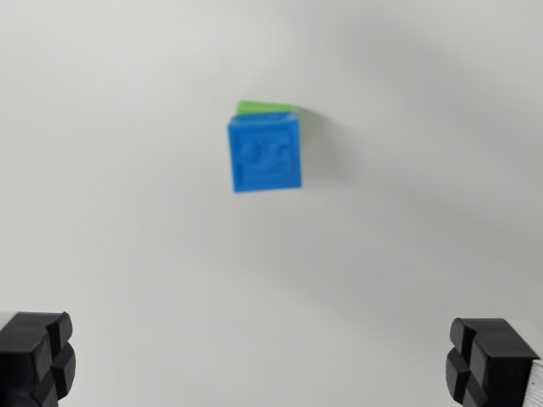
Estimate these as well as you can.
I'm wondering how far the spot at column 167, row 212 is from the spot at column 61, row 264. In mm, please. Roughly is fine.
128 mm
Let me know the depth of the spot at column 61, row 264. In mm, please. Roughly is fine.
502 mm
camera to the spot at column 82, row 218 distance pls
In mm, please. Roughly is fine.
488 mm
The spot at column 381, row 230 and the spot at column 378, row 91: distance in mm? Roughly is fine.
140 mm
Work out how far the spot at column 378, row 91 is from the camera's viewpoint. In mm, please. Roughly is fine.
451 mm
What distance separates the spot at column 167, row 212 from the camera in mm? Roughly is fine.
485 mm
